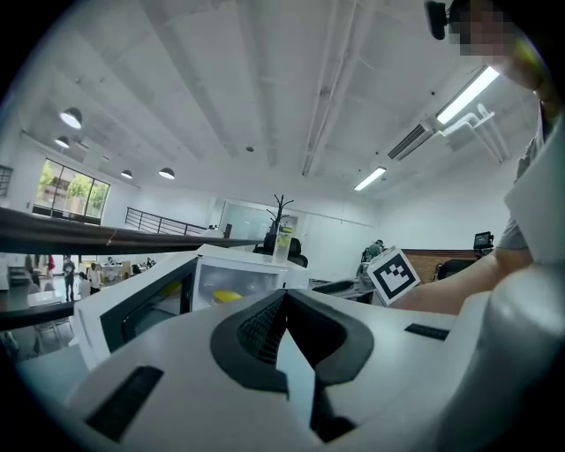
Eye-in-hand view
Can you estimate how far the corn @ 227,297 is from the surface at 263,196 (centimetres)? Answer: Just about 402.2 cm.
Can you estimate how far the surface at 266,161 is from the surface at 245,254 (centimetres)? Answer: Just about 415.6 cm.
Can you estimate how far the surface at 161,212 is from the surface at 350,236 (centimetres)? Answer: Just about 708.1 cm.
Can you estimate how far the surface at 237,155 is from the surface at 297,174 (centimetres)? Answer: Just about 207.9 cm.
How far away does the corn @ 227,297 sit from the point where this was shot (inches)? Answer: Depth: 18.4 in.
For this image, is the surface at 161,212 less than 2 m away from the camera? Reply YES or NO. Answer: NO
